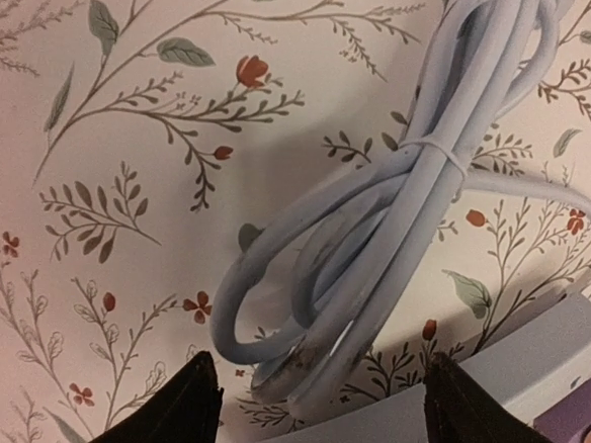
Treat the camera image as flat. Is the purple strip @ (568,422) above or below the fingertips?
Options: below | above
below
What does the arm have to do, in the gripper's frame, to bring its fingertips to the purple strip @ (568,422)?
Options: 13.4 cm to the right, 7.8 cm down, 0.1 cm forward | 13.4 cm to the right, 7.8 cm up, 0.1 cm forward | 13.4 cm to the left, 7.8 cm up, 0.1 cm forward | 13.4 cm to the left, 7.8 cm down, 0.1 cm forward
13.4 cm to the right, 7.8 cm down, 0.1 cm forward
